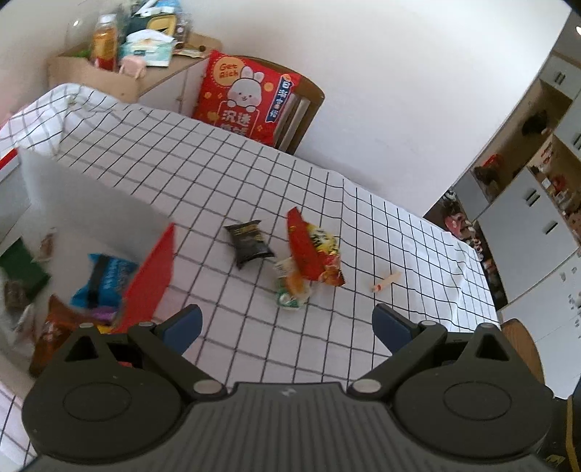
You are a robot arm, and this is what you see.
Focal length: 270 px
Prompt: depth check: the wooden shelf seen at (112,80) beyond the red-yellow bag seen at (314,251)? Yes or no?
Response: yes

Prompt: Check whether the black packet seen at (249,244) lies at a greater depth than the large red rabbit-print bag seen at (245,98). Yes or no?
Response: no

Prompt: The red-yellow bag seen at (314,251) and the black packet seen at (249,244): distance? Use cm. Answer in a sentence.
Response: Measured point to point, the red-yellow bag seen at (314,251) and the black packet seen at (249,244) are 8.8 cm apart.

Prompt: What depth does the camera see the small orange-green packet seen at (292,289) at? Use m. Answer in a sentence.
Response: From the lens, the small orange-green packet seen at (292,289) is about 0.337 m away.

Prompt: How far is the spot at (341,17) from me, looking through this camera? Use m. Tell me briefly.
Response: The spot at (341,17) is at a depth of 0.745 m.

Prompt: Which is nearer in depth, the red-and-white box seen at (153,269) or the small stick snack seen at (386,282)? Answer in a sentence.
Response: Of the red-and-white box seen at (153,269) and the small stick snack seen at (386,282), the camera is closer to the red-and-white box.

